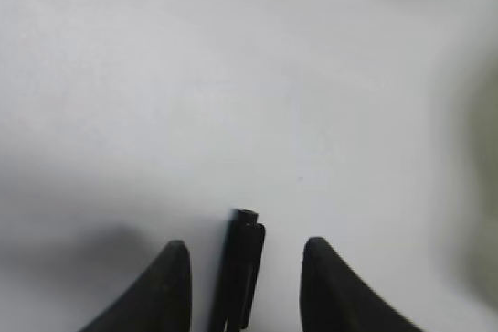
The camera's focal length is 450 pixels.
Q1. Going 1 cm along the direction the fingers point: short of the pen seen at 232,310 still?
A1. Yes

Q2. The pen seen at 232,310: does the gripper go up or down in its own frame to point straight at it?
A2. Down

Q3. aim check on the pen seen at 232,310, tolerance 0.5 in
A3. No

